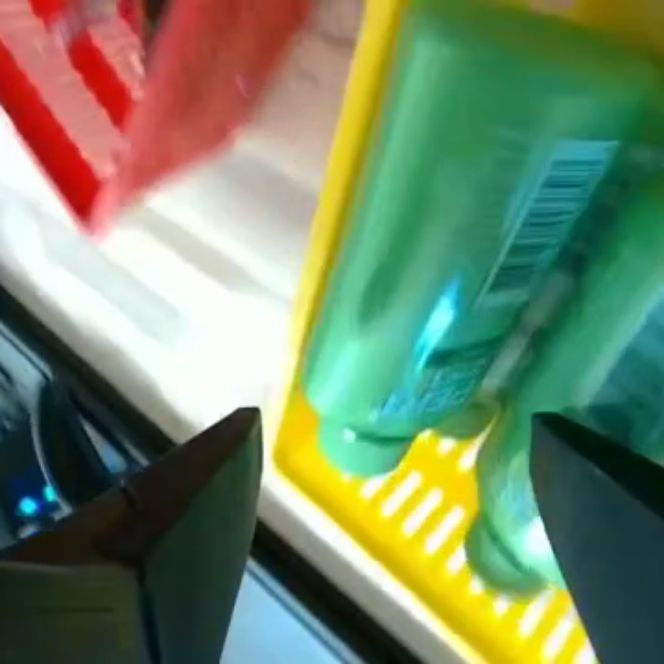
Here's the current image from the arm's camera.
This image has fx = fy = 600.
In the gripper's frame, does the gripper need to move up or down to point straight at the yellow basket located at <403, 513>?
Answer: down
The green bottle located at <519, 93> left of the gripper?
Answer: no
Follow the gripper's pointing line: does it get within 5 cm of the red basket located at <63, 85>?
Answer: no
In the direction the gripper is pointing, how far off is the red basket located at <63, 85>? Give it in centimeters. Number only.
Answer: 7
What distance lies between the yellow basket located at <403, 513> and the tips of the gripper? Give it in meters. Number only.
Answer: 0.04
